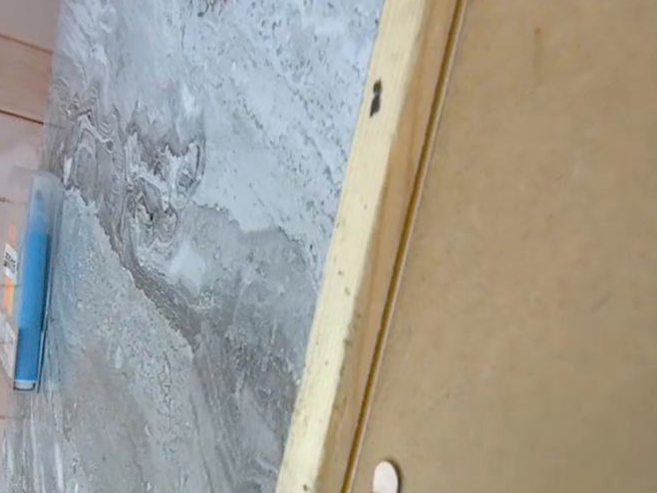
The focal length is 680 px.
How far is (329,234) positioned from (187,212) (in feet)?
0.333

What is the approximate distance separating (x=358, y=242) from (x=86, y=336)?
269 millimetres

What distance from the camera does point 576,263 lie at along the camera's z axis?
0.338 ft

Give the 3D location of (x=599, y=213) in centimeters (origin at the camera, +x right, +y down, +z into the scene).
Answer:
(4.0, -0.4, 10.2)

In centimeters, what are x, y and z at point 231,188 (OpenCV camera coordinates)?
(-3.4, -1.7, 23.7)

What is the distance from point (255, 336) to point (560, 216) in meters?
0.119

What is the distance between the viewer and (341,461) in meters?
0.137

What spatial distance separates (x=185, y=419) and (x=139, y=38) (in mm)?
188

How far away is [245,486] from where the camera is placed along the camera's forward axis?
0.198m

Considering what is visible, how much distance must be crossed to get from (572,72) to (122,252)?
25.8 cm

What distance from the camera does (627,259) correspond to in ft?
0.316

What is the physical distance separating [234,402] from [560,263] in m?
0.133

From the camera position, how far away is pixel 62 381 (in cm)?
39.4

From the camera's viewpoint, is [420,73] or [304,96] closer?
[420,73]

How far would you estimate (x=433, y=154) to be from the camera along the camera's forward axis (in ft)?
0.442

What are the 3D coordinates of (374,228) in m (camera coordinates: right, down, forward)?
(0.009, -0.002, 0.135)

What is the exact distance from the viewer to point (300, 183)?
0.651 feet

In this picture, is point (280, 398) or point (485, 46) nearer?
point (485, 46)

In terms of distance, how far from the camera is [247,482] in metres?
0.197

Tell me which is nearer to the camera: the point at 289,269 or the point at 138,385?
the point at 289,269

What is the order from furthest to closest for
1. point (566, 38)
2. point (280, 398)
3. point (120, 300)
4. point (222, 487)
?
point (120, 300) → point (222, 487) → point (280, 398) → point (566, 38)

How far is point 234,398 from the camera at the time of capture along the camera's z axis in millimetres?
212

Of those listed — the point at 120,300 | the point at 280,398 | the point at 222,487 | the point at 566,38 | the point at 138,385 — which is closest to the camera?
the point at 566,38
